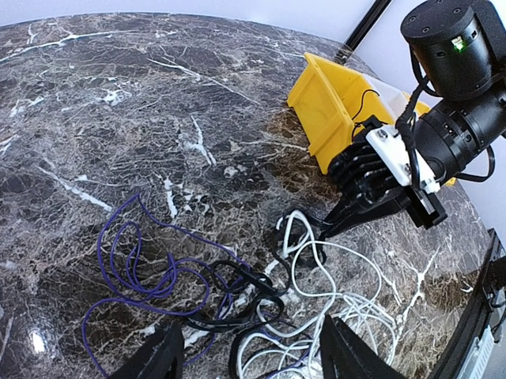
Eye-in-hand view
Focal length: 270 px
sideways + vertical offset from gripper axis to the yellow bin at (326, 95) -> You'd move 9.3 centimetres right and 6.9 centimetres up.
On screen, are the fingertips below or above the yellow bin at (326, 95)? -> In the 2D image, the fingertips are below the yellow bin at (326, 95).
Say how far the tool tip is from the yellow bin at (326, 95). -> Distance from the fingertips to the yellow bin at (326, 95): 29.0 centimetres.
